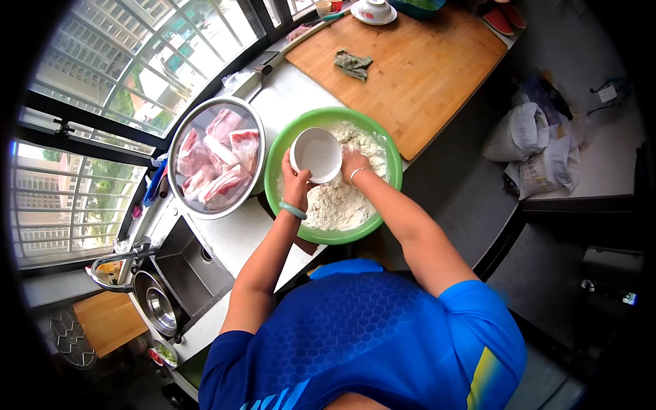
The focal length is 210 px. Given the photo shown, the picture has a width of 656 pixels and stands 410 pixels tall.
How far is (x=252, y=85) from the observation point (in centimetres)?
60.9

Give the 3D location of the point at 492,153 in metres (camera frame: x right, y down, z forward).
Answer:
(1.154, -0.307, 1.156)

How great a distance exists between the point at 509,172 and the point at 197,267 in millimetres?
2011

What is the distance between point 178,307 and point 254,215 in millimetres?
639

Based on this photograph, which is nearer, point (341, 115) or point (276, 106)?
point (341, 115)

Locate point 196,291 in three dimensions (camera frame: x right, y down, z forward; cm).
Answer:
(-64.0, 45.4, 77.3)

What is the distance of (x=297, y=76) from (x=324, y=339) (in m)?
0.711

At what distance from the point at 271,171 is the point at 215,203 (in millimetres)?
186

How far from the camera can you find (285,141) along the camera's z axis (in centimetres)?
50.2

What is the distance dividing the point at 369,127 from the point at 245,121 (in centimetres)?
34.0

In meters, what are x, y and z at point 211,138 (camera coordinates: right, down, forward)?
(-0.352, -0.170, 0.531)

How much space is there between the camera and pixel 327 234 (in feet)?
1.667

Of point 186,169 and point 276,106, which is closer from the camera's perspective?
point 186,169

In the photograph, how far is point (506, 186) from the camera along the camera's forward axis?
1163mm

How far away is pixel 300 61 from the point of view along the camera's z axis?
1.972 feet

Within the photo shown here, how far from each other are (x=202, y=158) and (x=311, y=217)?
373 millimetres

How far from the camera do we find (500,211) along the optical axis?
1.213m

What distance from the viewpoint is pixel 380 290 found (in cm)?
23.2

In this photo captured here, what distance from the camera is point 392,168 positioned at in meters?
0.505

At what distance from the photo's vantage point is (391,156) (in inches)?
19.74
